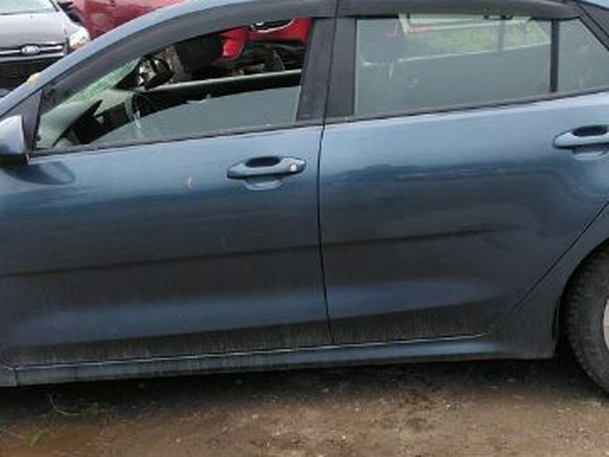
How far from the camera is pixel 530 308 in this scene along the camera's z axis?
4051 mm

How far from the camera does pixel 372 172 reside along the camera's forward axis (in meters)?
3.95

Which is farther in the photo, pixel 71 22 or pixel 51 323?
pixel 71 22

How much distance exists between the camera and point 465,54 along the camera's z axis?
4.08 m

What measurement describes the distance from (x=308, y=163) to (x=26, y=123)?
1.06m

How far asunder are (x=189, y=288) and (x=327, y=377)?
86cm

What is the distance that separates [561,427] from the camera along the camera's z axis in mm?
4042

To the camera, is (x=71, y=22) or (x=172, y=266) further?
(x=71, y=22)

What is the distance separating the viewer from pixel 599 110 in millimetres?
3946

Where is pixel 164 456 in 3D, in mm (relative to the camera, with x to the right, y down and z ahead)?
(-511, 830, 4046)

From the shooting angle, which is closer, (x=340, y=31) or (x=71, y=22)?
(x=340, y=31)

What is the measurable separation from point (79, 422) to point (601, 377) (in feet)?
6.62

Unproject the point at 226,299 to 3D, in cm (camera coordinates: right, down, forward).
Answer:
(-29, 26, 408)

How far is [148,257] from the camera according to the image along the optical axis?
404 centimetres

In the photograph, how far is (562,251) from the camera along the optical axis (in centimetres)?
396

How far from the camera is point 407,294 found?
13.3 feet

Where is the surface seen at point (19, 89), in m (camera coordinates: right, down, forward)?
(-1.09, -0.53, 4.30)

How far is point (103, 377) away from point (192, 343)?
367 mm

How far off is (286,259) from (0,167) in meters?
1.10

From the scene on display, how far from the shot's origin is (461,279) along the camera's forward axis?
13.2 feet

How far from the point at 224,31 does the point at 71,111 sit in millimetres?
646
